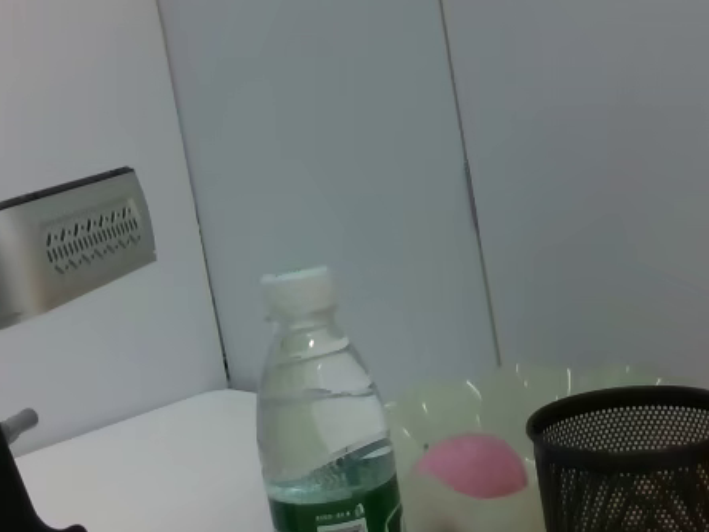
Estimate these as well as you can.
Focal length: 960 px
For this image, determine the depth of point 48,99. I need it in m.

0.902 meters.

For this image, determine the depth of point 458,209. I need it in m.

0.705 meters.

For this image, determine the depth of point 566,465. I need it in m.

0.368 meters.

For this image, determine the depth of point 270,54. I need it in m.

0.842 meters.

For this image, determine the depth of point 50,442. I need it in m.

0.906 meters.

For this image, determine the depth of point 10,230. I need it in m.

0.364 meters.

